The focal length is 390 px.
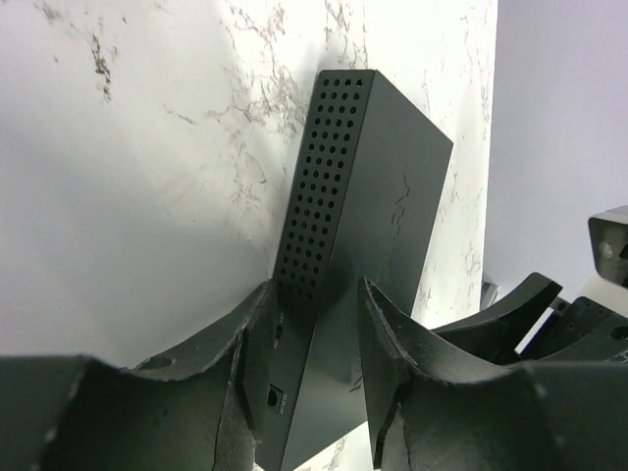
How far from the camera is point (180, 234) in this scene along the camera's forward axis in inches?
4.59

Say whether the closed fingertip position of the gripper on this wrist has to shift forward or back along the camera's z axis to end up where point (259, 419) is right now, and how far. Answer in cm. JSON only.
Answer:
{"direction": "back", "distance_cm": 4.3}

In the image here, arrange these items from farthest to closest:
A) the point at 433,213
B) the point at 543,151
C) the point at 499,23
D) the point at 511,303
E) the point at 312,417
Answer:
the point at 543,151 → the point at 499,23 → the point at 511,303 → the point at 433,213 → the point at 312,417

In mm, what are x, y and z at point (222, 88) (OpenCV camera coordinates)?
(-30, -45, 117)

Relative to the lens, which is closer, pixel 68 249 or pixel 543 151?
pixel 68 249

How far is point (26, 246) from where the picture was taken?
0.085m

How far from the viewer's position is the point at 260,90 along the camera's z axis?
129 millimetres

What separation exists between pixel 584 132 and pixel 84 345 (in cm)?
44.5

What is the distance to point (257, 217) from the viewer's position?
141mm

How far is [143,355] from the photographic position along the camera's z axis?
11.6 cm

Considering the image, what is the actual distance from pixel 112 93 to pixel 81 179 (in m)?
0.022

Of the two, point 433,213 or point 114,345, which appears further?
point 433,213

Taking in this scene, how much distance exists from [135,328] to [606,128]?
434 millimetres

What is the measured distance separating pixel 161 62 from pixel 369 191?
8.6cm

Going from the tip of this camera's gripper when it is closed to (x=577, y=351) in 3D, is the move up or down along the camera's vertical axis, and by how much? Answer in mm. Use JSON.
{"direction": "down", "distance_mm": 37}

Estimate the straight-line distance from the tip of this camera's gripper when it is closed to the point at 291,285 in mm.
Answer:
9

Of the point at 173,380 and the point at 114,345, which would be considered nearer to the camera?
the point at 173,380

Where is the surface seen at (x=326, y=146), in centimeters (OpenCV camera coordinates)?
(0.2, -3.4, 14.6)

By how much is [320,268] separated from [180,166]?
0.203ft

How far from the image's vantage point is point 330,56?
0.153 meters

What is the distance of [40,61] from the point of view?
3.14 inches

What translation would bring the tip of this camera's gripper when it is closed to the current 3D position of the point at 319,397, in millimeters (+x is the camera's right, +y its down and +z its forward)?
(2, 50, 14)

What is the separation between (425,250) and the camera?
21.8cm

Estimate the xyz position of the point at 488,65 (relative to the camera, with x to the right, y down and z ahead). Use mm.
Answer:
(136, -139, 309)

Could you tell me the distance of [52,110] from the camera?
83 mm

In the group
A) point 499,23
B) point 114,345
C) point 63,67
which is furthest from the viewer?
point 499,23

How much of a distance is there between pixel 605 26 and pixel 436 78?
0.671 feet
